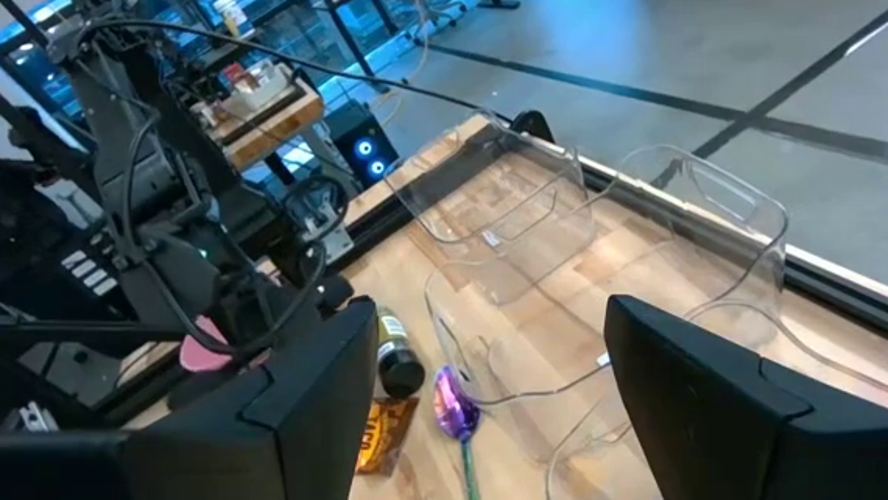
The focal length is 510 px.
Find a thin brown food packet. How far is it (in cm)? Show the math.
Location: (390, 413)
Edges: (370, 472), (395, 400)
Span in pixels = √((395 - 370)² + (472 - 400)²) = 76 px
True span ≈ 6.9 cm
Depth = focal length × true span / span in pixels = 510 × 6.9 / 76 = 46.3 cm
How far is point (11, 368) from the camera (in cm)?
63.0
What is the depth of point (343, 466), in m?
0.084
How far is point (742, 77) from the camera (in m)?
2.156
